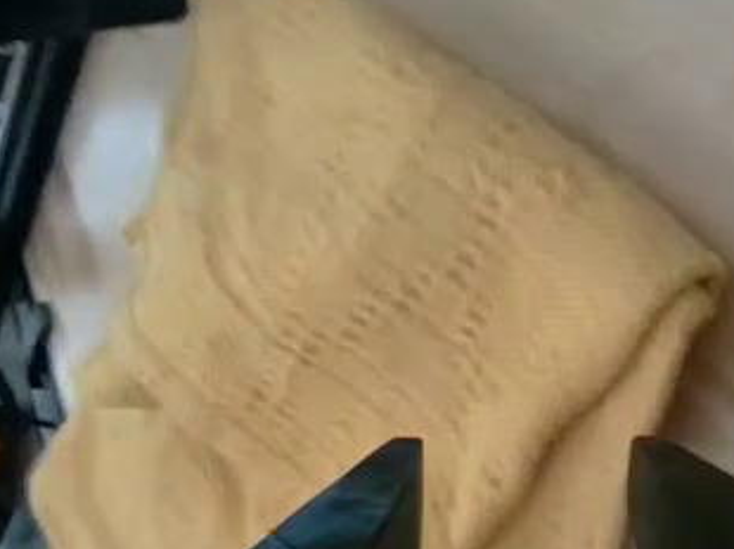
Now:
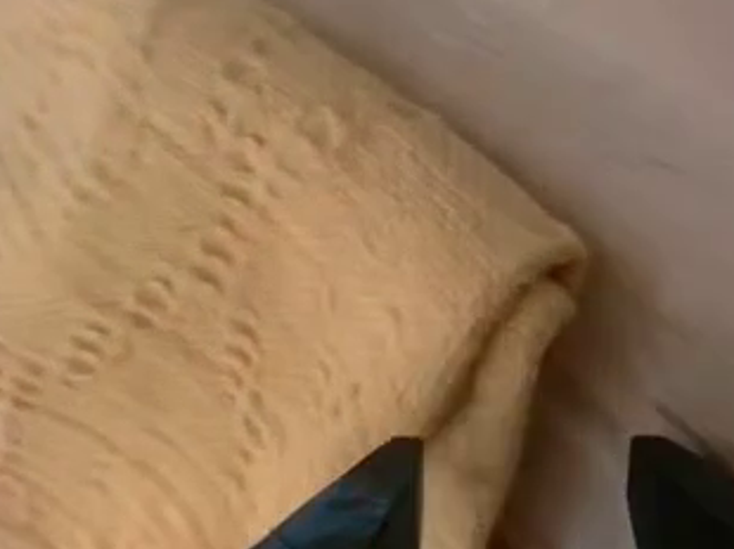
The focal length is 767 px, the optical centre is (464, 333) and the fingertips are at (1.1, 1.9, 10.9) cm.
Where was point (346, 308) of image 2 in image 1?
[551, 299]
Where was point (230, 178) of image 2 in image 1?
[484, 211]
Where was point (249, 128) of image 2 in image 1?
[501, 179]
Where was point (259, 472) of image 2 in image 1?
[471, 420]
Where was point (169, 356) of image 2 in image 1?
[418, 331]
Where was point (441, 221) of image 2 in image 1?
[628, 246]
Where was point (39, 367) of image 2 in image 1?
[322, 335]
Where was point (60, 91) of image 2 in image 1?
[359, 147]
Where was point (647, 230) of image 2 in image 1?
out of view
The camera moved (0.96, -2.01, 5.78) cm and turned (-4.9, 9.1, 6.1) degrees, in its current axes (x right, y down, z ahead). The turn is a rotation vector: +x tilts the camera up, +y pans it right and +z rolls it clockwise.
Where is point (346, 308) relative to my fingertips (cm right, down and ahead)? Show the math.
Match in image 1: (551, 299)
Lens distortion: small
Corrected for the turn = (551, 299) rotated by (4.9, -9.1, -6.1) degrees = (422, 231)
Disparity in y = 231 - 308 = -77 px
Pixels from centre = 231 - 333 = -102 px
Depth = (focal length × move down - pixels from centre × move ahead) / disparity = (767 × (-2.01) - (-102) × 5.78) / (-77) = (-1541.67 - (-589.56)) / (-77) = -952.11 / (-77) = 12.4 cm
Right of the camera = (x - centre x) × depth / focal length = (346 - 464) × 12.4 / 767 = -1.9 cm
Down from the camera = (y - centre y) × depth / focal length = (308 - 333) × 12.4 / 767 = -0.4 cm
Offset = (right, down, depth) - fingertips = (-1.9, -0.4, 12.4) - (1.1, 1.9, 10.9) = (-3.0, -2.3, 1.5) cm
Between the fingers? no
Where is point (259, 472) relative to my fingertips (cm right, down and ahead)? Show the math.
Match in image 1: (471, 420)
Lens distortion: small
Corrected for the turn = (471, 420) rotated by (4.9, -9.1, -6.1) degrees = (355, 360)
Disparity in y = 360 - 472 = -112 px
Pixels from centre = 360 - 333 = 27 px
Depth = (focal length × move down - pixels from centre × move ahead) / disparity = (767 × (-2.01) - 27 × 5.78) / (-112) = (-1541.67 - 156.06) / (-112) = -1697.73 / (-112) = 15.2 cm
Right of the camera = (x - centre x) × depth / focal length = (259 - 464) × 15.2 / 767 = -4.1 cm
Down from the camera = (y - centre y) × depth / focal length = (472 - 333) × 15.2 / 767 = 2.8 cm
Offset = (right, down, depth) - fingertips = (-4.1, 2.8, 15.2) - (1.1, 1.9, 10.9) = (-5.2, 0.9, 4.3) cm
Between the fingers? no
